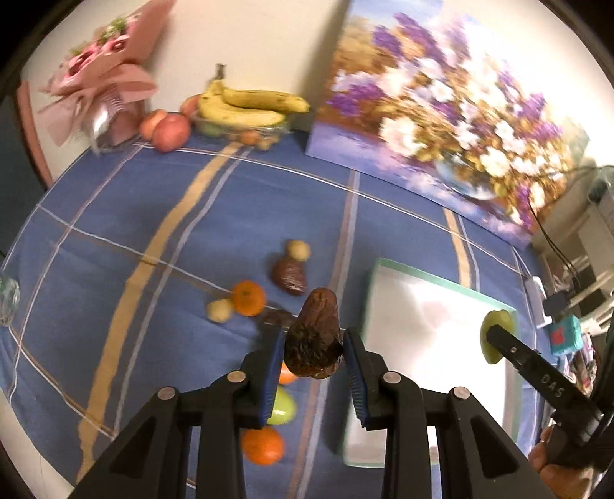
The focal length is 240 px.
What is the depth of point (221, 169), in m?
0.33
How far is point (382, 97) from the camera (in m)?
0.29
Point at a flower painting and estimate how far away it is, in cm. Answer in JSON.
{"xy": [433, 115], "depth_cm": 29.3}
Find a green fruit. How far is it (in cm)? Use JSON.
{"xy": [284, 408], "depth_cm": 17.0}
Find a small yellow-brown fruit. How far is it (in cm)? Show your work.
Pixel: (297, 250)
Endpoints: (286, 250), (310, 250)
Size in the image = 310 - 286 = 24 px
Physical size ≈ 2.7 cm
Depth = focal length * physical size / size in the image = 240 * 2.7 / 24 = 27.0 cm
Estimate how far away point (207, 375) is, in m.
0.20
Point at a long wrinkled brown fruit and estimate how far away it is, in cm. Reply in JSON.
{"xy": [312, 352], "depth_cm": 11.3}
